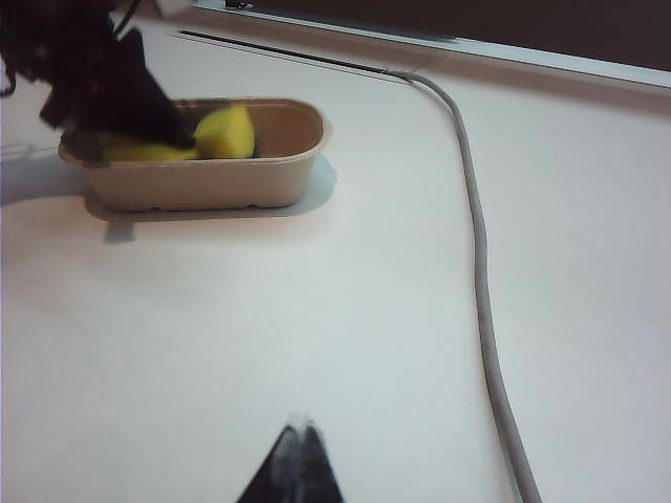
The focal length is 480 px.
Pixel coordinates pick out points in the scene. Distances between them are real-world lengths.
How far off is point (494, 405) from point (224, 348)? 140 mm.
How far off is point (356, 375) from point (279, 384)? 39 mm.
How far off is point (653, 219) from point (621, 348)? 149 mm.
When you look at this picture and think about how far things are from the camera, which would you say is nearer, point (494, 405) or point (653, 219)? Point (494, 405).
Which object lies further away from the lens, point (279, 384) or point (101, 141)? Point (101, 141).
